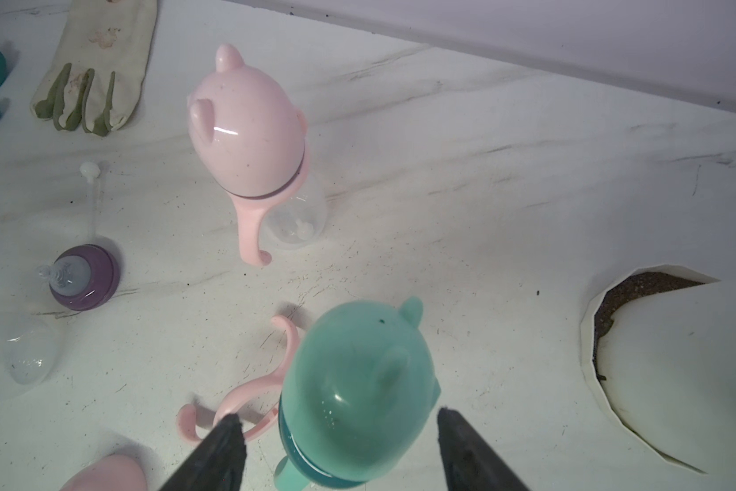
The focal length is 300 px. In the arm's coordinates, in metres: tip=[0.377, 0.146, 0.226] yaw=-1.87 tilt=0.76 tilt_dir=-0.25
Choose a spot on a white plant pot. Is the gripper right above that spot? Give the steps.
White plant pot: pixel (677, 377)
Going straight down, the gripper lands at: (348, 380)
Gap right in the image ~ 0.229 m
Gap up in the image ~ 0.009 m
Image right, in the arm's axes = (cos(yaw), sin(yaw)) = (cos(-1.87), sin(-1.87)) = (-0.295, -0.956)
Image up, in the arm's axes = (-sin(yaw), cos(yaw)) = (0.956, -0.295)
Move = gap right * image right + gap up * image up = 0.229 * (-0.295, -0.956) + 0.009 * (0.956, -0.295) = (-0.059, -0.222) m
New position = tip + move = (0.377, 0.146) + (-0.059, -0.222) = (0.318, -0.076) m
Distance to move = sqrt((-0.059)**2 + (-0.222)**2) = 0.230 m
Lined up (within 0.02 m)? 0.230 >= 0.02, so no
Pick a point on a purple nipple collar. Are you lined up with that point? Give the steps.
Purple nipple collar: pixel (84, 278)
Going straight down, the gripper lands at: (348, 380)
Gap right in the image ~ -0.276 m
Gap up in the image ~ 0.092 m
Image right, in the arm's axes = (cos(yaw), sin(yaw)) = (cos(-1.87), sin(-1.87)) = (-0.295, -0.956)
Image up, in the arm's axes = (-sin(yaw), cos(yaw)) = (0.956, -0.295)
Move = gap right * image right + gap up * image up = -0.276 * (-0.295, -0.956) + 0.092 * (0.956, -0.295) = (0.169, 0.237) m
New position = tip + move = (0.377, 0.146) + (0.169, 0.237) = (0.546, 0.383) m
Distance to move = sqrt(0.169**2 + 0.237**2) = 0.291 m
Lined up (within 0.02 m)? 0.291 >= 0.02, so no
